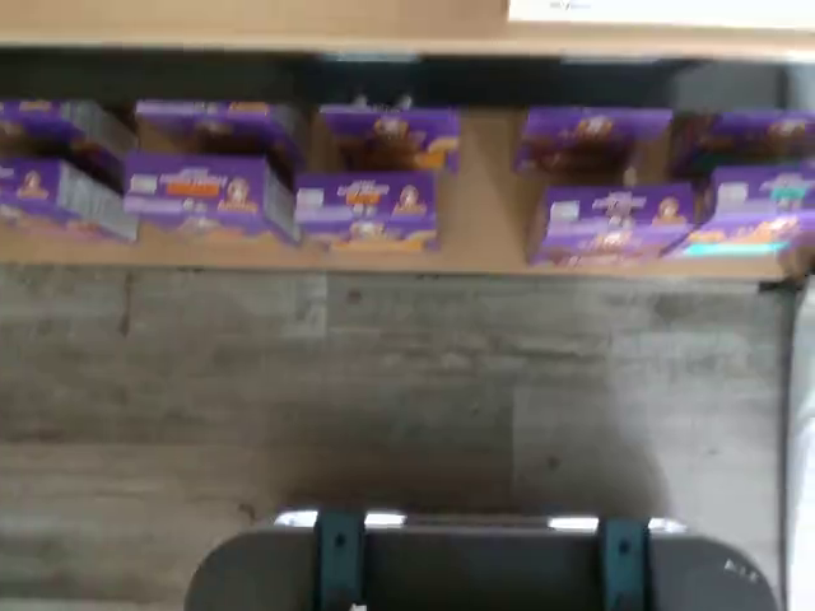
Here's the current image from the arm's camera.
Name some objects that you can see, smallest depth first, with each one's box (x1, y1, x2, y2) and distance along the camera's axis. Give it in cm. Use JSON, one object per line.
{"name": "purple cardboard box", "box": [672, 164, 815, 257], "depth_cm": 72.2}
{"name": "purple cardboard box", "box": [530, 183, 697, 266], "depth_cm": 72.5}
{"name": "purple cardboard box", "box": [295, 172, 437, 252], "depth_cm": 73.9}
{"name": "purple cardboard box", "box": [125, 153, 299, 243], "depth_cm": 74.8}
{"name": "purple cardboard box", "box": [0, 158, 139, 242], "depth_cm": 76.2}
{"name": "purple cardboard box", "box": [671, 111, 815, 178], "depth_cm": 78.4}
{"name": "purple cardboard box", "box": [516, 107, 672, 173], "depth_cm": 78.8}
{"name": "purple cardboard box", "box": [136, 101, 308, 172], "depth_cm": 79.5}
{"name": "purple cardboard box", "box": [320, 106, 461, 172], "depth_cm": 81.2}
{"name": "purple cardboard box", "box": [0, 101, 138, 190], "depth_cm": 82.2}

